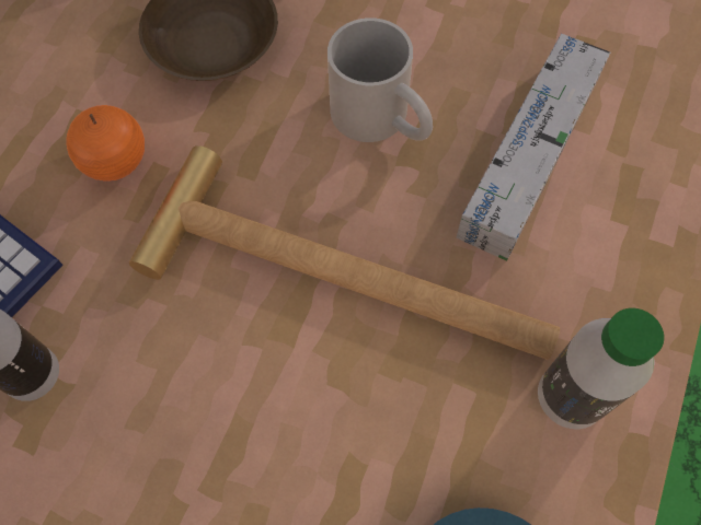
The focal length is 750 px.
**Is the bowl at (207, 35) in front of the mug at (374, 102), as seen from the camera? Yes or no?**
no

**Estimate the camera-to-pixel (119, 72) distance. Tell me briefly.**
Pixel (119, 72) sits about 66.2 centimetres away.

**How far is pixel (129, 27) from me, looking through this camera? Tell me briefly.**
That's 68.3 centimetres.

